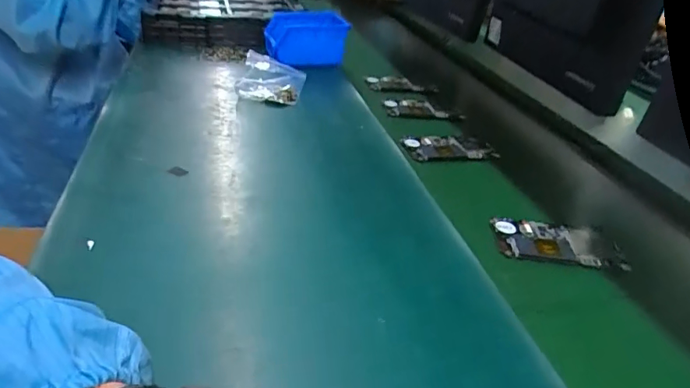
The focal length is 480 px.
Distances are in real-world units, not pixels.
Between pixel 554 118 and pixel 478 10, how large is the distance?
398mm

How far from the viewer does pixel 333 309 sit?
42.1 centimetres

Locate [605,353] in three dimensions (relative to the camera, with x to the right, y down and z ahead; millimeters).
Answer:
(198, 121, 368)

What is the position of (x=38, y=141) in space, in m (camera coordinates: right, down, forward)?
(-0.608, -0.104, 0.960)

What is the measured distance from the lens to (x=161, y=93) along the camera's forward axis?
68.8 cm

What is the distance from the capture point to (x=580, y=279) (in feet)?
1.435

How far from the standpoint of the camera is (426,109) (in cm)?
73.9

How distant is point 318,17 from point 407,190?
18.03 inches

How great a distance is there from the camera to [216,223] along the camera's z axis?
0.434 m

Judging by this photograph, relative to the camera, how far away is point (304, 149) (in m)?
0.584

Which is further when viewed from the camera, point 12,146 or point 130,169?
point 12,146

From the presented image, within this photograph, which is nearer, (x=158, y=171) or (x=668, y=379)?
(x=668, y=379)

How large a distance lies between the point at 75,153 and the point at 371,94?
0.622 metres

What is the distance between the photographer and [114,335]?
0.764 ft

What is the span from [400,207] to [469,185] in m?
0.125

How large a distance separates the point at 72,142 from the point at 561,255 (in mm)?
925

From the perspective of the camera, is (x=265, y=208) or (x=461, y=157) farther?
(x=461, y=157)

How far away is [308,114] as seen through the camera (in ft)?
2.248

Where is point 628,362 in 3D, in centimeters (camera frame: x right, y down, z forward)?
(21.4, 12.8, 36.6)

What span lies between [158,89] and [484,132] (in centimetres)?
46.5

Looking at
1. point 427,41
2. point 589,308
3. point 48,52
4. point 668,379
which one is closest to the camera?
point 668,379

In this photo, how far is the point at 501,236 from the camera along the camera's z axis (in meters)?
0.480

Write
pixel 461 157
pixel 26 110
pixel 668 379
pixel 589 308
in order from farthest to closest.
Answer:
pixel 26 110, pixel 461 157, pixel 589 308, pixel 668 379
